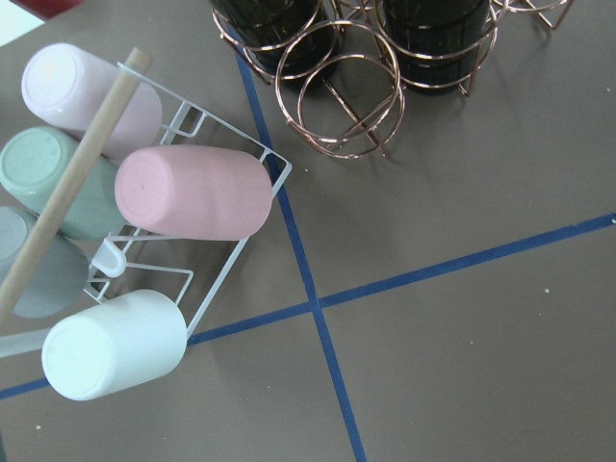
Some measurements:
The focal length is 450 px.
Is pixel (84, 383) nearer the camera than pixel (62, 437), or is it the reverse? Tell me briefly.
It looks like pixel (84, 383) is nearer.
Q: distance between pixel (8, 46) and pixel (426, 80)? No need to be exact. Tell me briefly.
Estimated: 48 cm.
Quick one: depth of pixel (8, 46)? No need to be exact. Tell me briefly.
It's about 52 cm away.
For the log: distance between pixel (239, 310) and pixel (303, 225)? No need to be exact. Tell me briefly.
11 cm
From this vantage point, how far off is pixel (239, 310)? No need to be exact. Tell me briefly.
Close to 44 cm.
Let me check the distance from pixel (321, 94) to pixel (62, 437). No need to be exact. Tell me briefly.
They're about 46 cm apart.
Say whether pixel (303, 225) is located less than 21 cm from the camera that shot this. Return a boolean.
false
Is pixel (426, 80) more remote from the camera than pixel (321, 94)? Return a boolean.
false
